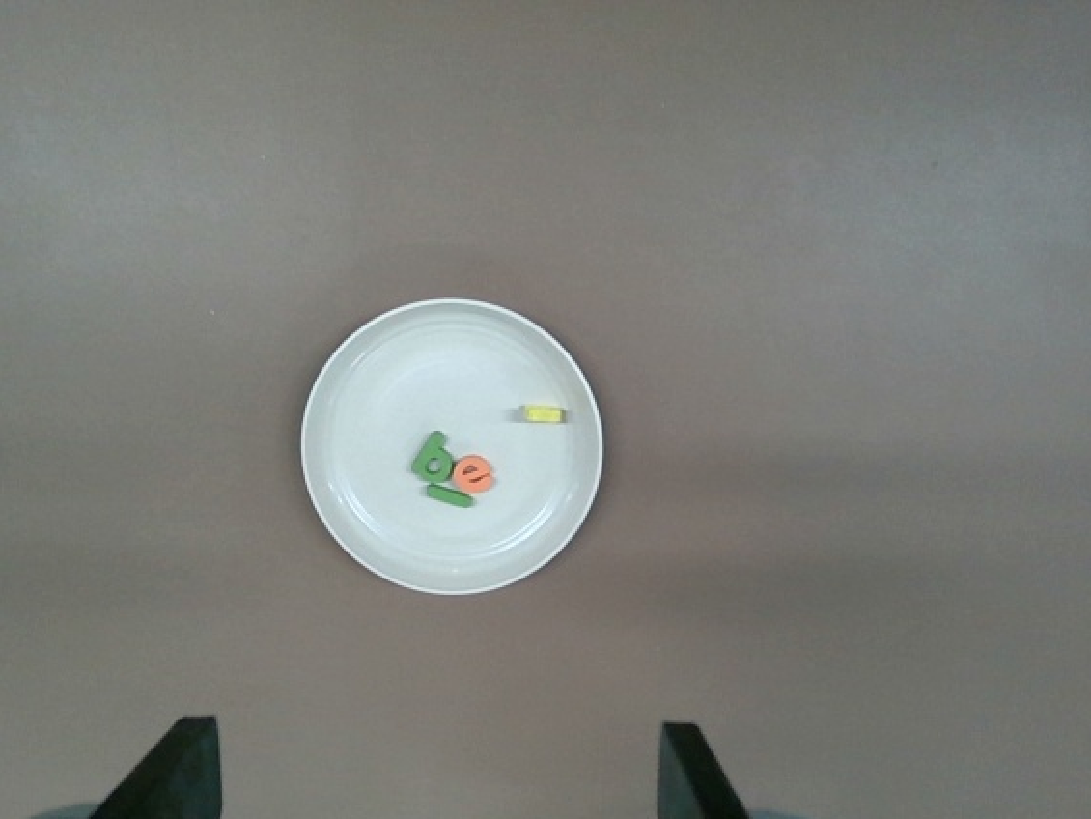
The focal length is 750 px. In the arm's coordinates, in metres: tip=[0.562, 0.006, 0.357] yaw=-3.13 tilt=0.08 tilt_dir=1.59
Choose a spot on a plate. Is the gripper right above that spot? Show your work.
Plate: pixel (454, 367)
Where the gripper would land: (473, 455)
Gap right in the image ≈ -0.012 m
Gap up in the image ≈ 0.059 m
Image right, in the arm's axes = (cos(yaw), sin(yaw)) = (cos(-3.13), sin(-3.13)) = (-1.000, -0.012)
Image up, in the arm's axes = (-sin(yaw), cos(yaw)) = (0.012, -1.000)
Move = gap right * image right + gap up * image up = -0.012 * (-1.000, -0.012) + 0.059 * (0.012, -1.000) = (0.013, -0.059) m
Target = tip + move = (0.562, 0.006) + (0.013, -0.059) = (0.575, -0.053) m
Distance to move = sqrt(0.013^2 + (-0.059)^2) = 0.060 m
Lined up (within 0.02 m)? 0.060 >= 0.02, so no
